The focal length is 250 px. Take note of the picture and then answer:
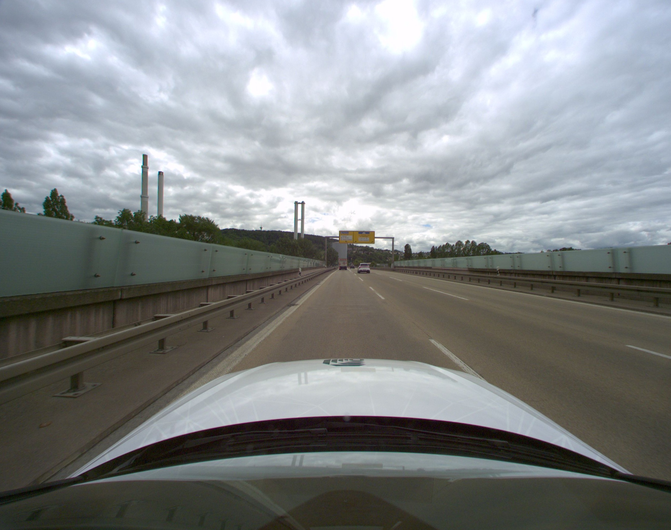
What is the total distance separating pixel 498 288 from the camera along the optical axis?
48.6 feet

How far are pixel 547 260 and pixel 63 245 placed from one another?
1825 centimetres

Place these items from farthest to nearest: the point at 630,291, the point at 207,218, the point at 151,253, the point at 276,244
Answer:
the point at 276,244 → the point at 207,218 → the point at 630,291 → the point at 151,253

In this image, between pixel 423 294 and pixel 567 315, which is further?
pixel 423 294

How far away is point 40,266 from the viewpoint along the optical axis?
328 cm

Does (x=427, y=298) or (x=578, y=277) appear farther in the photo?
(x=578, y=277)

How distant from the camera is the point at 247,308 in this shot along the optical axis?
26.8 ft

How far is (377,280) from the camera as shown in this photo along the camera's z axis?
23.4 metres

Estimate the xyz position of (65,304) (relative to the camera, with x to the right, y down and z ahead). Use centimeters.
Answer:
(-379, 56, 346)

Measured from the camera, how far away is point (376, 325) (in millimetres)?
6324

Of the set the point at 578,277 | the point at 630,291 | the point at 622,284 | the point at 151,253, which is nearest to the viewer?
the point at 151,253

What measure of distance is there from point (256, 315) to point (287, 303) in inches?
97.8

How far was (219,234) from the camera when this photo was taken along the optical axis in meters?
59.9

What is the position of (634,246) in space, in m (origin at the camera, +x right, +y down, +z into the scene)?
(11.20, -0.65, 9.56)

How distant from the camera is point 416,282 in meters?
20.3

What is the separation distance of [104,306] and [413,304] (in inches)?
340

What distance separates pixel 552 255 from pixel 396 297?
30.1ft

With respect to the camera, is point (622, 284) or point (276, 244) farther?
point (276, 244)

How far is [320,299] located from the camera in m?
11.0

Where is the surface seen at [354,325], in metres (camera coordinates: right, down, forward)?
(0.37, 1.54, 6.34)

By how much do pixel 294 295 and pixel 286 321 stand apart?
531cm

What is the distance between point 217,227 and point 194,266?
5664 cm

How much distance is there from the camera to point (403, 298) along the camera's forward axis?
1118 centimetres
